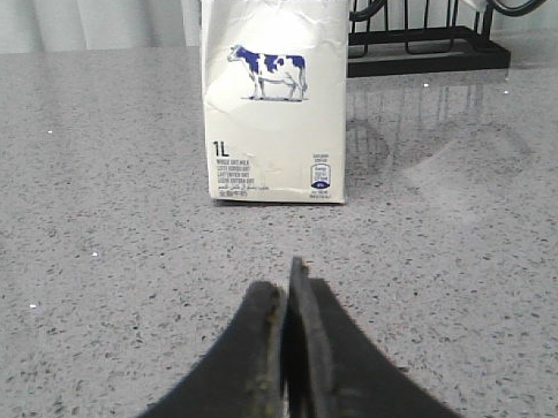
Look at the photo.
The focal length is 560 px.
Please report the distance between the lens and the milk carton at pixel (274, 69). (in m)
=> 0.274 m
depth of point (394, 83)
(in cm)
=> 51.0 cm
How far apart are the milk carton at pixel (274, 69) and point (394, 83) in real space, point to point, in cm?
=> 26.3 cm
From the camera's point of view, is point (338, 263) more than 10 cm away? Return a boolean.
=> true
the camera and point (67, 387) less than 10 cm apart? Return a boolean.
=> false
